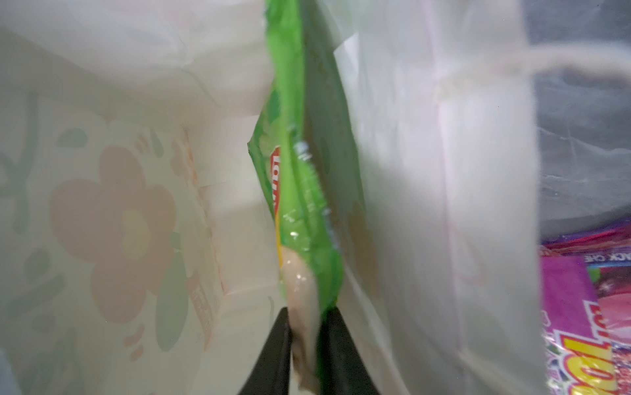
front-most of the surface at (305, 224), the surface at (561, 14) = surface at (305, 224)
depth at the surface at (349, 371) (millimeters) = 61
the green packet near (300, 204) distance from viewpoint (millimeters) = 72
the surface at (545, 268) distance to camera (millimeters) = 143
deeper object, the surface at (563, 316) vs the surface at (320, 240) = surface at (563, 316)
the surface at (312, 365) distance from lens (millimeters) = 73
